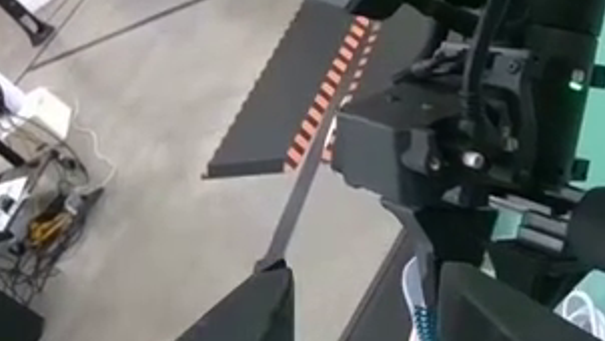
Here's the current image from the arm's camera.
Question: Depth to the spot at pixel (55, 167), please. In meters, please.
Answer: approx. 3.253 meters

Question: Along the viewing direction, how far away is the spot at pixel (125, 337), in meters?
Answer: approx. 2.129 meters

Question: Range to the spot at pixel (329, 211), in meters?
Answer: approx. 1.939 meters

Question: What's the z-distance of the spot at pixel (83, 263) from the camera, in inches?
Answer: approx. 103.1 inches

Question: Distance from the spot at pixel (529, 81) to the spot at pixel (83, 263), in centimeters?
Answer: approx. 259.3 centimeters

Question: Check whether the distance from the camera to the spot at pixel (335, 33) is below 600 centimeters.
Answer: yes

